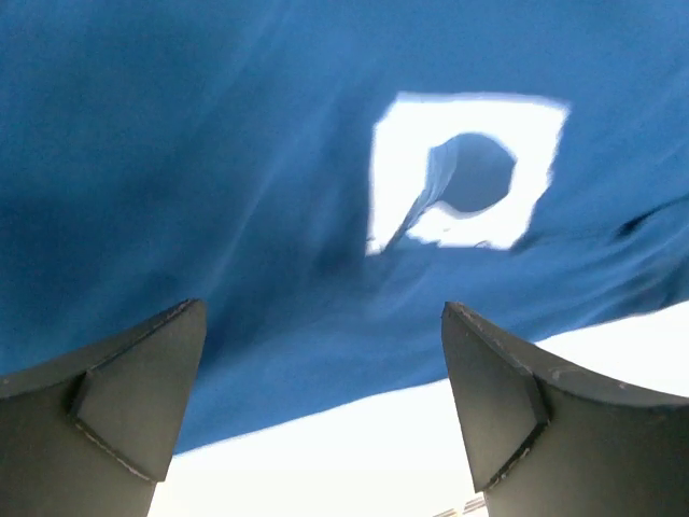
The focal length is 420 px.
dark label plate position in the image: not visible
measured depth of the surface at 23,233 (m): 0.156
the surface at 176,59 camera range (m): 0.148
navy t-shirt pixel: 248,151
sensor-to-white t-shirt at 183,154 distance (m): can't see any white t-shirt
